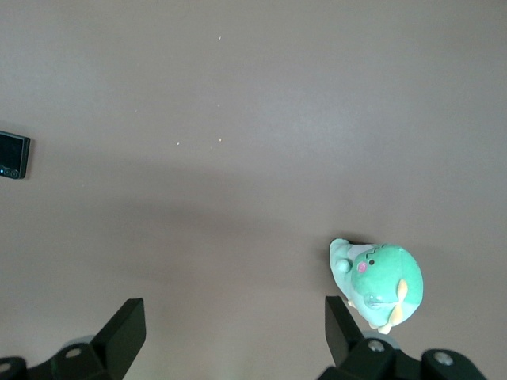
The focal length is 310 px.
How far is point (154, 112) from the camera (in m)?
0.568
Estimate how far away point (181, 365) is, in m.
0.651
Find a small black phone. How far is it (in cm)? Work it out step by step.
Pixel: (14, 146)
Endpoints: (15, 134), (15, 178)
Size in the image = 178 - 134 = 44 px
Physical size ≈ 8.2 cm
Distance = focal length * physical size / size in the image = 310 * 8.2 / 44 = 57.8 cm
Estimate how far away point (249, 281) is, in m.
0.616
